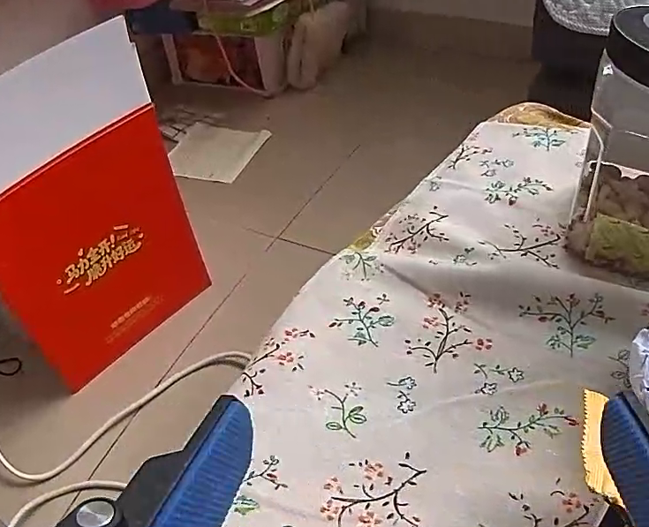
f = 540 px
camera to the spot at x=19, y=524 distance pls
51.5 cm
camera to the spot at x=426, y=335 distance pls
32.4 cm
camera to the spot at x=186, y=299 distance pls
73.7 cm
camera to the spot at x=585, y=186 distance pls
32.2 cm
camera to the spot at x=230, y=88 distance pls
120.5 cm
